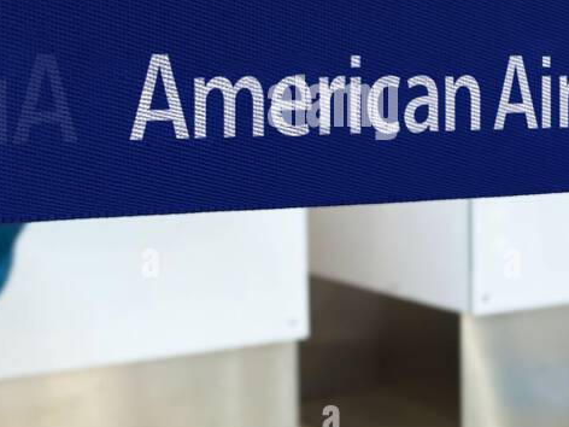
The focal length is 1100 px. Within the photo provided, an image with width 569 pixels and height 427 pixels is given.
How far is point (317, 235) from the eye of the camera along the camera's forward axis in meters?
3.19

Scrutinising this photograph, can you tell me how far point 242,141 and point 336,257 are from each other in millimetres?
2515

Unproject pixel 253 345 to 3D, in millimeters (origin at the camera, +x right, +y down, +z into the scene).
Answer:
(-67, 290, 2461)

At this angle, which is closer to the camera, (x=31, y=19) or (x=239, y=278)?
(x=31, y=19)

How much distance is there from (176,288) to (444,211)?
0.73 metres

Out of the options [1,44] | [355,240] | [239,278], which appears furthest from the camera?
[355,240]

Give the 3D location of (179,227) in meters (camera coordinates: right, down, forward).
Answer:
(-0.22, 0.03, 2.30)

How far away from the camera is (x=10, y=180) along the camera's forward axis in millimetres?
600

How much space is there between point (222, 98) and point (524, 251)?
215 cm

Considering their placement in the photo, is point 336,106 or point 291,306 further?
point 291,306

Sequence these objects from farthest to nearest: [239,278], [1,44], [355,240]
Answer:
[355,240], [239,278], [1,44]

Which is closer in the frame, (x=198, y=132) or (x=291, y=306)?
(x=198, y=132)

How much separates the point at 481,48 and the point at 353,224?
7.79 feet

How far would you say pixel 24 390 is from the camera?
89.2 inches

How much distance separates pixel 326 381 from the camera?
127 inches

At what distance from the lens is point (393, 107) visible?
681 millimetres

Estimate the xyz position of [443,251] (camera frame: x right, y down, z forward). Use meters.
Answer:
(0.39, 0.09, 2.72)

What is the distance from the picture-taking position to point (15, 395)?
226cm

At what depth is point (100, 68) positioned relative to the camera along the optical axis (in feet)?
2.00

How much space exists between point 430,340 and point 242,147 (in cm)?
226

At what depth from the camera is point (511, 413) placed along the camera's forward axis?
2826 millimetres

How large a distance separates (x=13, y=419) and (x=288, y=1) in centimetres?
179

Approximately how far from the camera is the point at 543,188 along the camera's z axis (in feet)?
2.40
